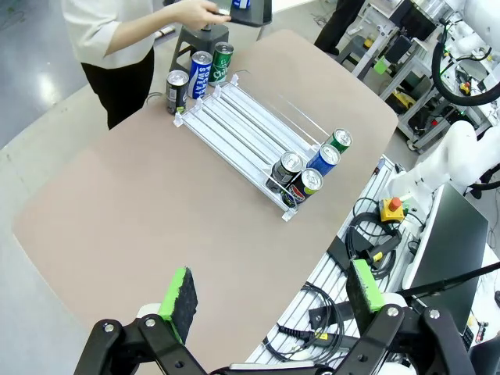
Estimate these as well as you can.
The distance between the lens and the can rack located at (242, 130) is 74.1 centimetres.
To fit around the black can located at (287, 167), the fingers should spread 4.7 centimetres.
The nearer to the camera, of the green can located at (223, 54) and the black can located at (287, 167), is the black can.
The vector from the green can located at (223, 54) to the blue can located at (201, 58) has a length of 6.7 centimetres.
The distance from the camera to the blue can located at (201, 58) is 64.9 centimetres.
